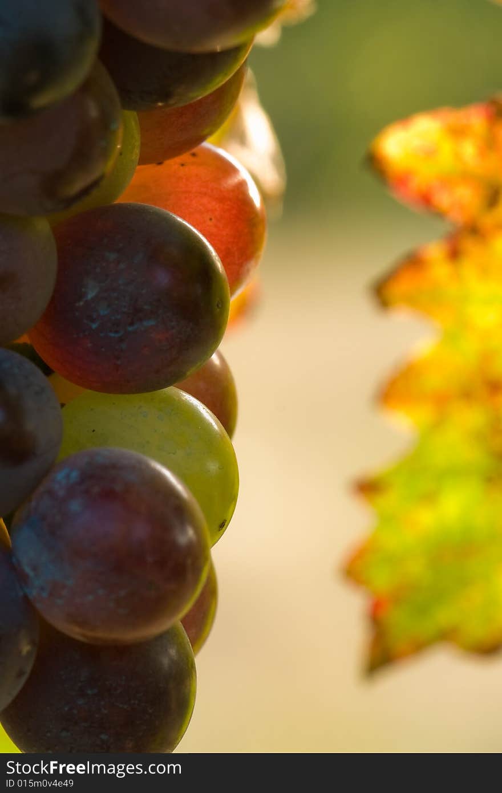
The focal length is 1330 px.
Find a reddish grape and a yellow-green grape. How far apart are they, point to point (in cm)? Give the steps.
Reddish grape: pixel (110, 547), depth ≈ 10.7 cm
Yellow-green grape: pixel (162, 442), depth ≈ 12.3 cm
Difference in the image plane ≈ 0.8 cm
Depth difference = 12.3 - 10.7 = 1.6 cm
Total distance = √(difference in the image plane² + depth difference²) = √(0.8² + 1.6²) = 1.8 cm
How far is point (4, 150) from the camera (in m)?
0.108
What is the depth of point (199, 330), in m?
0.120
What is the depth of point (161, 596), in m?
0.108
